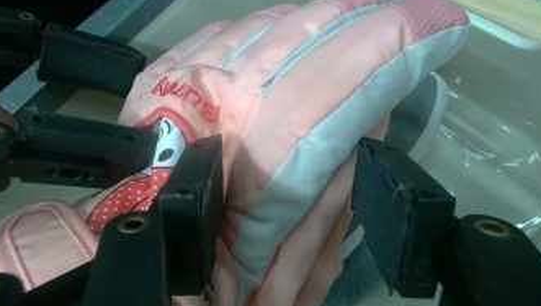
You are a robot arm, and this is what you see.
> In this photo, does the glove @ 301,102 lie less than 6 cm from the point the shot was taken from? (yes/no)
No
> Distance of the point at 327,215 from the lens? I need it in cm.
The camera is 10.1 cm from the point at 327,215.
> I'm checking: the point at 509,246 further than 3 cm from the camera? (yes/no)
Yes
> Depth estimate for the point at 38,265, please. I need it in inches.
3.4 in or so.
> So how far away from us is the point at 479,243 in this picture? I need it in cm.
I'd estimate 6.4 cm.
